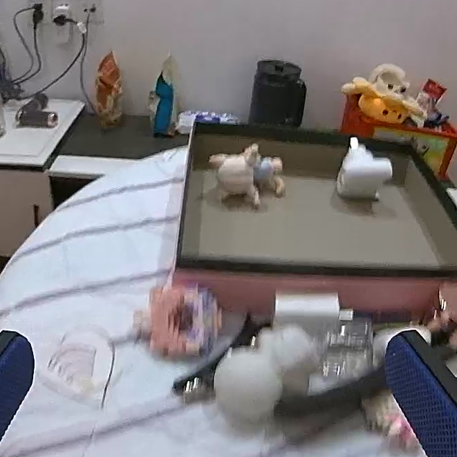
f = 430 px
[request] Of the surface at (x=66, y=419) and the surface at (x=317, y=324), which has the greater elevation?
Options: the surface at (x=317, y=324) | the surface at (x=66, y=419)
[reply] the surface at (x=317, y=324)
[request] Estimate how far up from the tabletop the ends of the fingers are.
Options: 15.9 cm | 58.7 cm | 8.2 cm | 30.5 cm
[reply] 15.9 cm
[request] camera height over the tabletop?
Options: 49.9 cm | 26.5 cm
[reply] 26.5 cm
